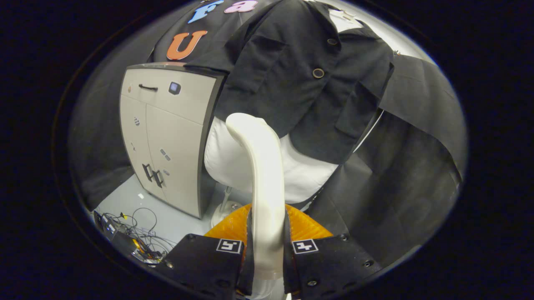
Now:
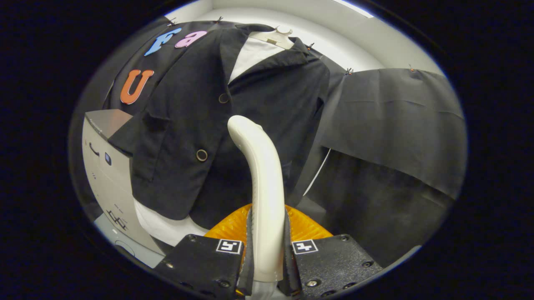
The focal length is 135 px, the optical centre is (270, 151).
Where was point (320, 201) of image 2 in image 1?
[367, 161]
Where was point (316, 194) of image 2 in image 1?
[365, 153]
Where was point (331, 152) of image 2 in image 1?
[383, 114]
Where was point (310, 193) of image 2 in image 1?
[359, 151]
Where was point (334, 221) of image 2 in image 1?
[378, 183]
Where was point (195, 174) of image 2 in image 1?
[313, 90]
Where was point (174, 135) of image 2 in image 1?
[295, 56]
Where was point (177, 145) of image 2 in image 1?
[299, 64]
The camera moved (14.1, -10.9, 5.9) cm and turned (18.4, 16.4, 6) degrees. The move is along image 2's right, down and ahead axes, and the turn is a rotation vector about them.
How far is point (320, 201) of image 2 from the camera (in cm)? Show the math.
Same point in image 1: (367, 161)
Lens distortion: too large to triangulate
Depth ≈ 78.6 cm
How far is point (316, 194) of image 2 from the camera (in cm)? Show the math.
Same point in image 1: (365, 153)
Lens distortion: too large to triangulate
Depth ≈ 83.7 cm
